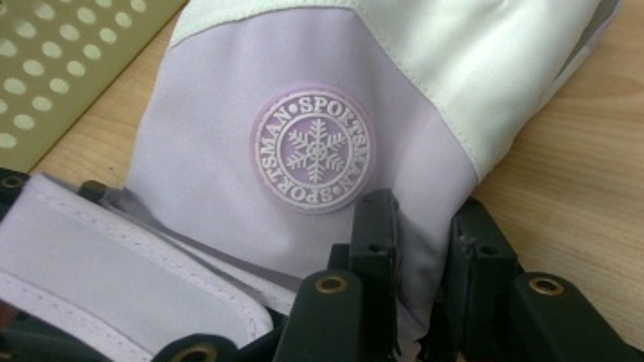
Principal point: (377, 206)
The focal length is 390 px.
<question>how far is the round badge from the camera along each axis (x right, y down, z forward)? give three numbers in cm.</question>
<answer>(-1.5, -1.3, 9.2)</answer>
